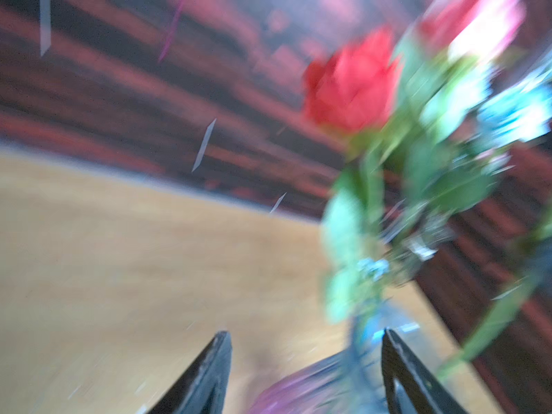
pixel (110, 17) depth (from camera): 34.0 cm
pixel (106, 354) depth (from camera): 28.0 cm
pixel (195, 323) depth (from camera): 34.6 cm
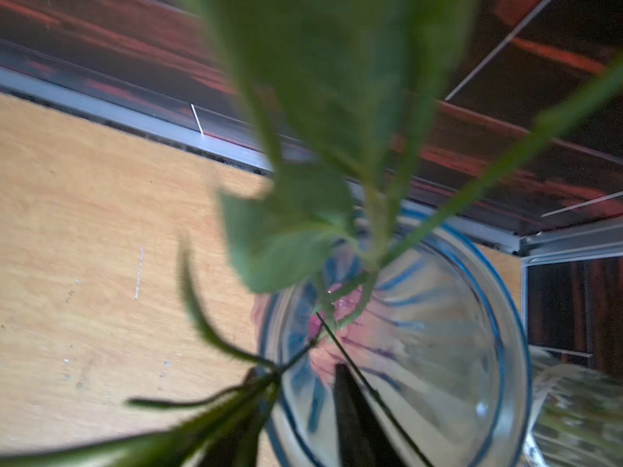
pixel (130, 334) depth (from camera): 25.7 cm
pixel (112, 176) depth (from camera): 28.4 cm
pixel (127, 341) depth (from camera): 25.5 cm
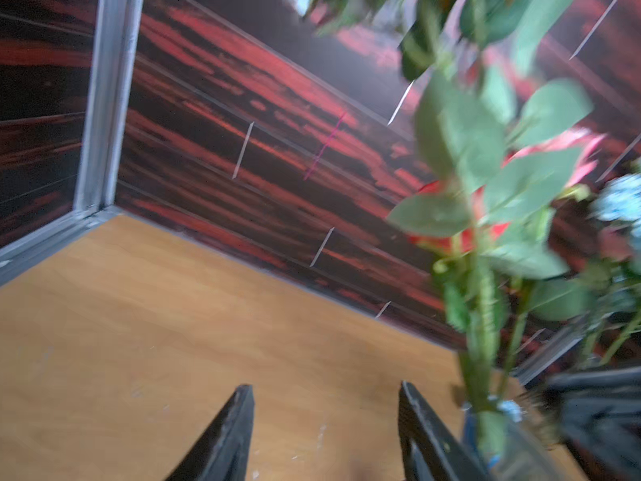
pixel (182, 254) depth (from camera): 53.4 cm
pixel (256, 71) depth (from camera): 44.7 cm
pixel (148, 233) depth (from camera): 53.1 cm
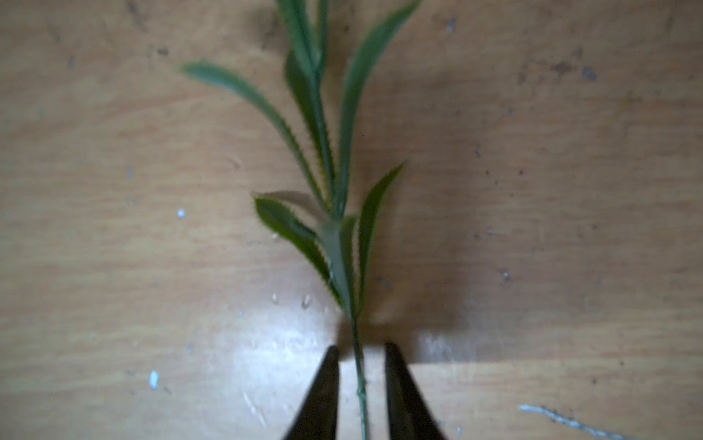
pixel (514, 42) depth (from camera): 7.4 cm
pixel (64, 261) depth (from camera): 10.1 cm
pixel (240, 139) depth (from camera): 8.6 cm
